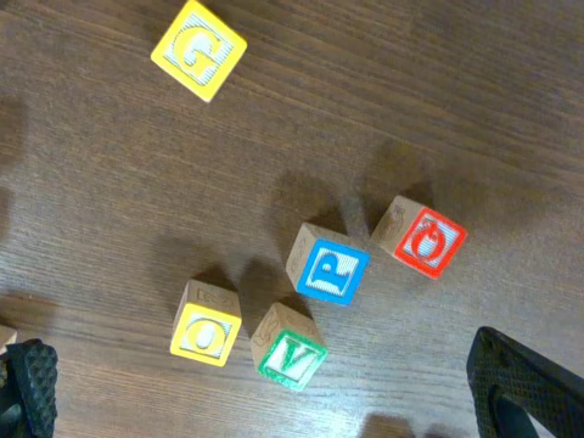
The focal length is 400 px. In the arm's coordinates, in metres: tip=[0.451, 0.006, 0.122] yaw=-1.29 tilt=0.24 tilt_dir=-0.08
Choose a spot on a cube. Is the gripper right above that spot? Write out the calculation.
Cube: pixel (198, 50)
Going straight down, the gripper lands at: (228, 227)
Offset right in the picture ≈ -0.014 m
Offset up in the picture ≈ 0.086 m
Picture right, in the arm's axes = (cos(yaw), sin(yaw)) = (cos(-1.29), sin(-1.29)) = (0.277, -0.961)
Picture up, in the arm's axes = (-sin(yaw), cos(yaw)) = (0.961, 0.277)
Move = offset right × picture right + offset up × picture up = -0.014 × (0.277, -0.961) + 0.086 × (0.961, 0.277) = (0.079, 0.037) m
Goal = tip + move = (0.451, 0.006) + (0.079, 0.037) = (0.530, 0.043) m
Length of the move = √(0.079² + 0.037²) = 0.087 m
Lined up (within 0.02 m)? 0.087 ≥ 0.02, so no
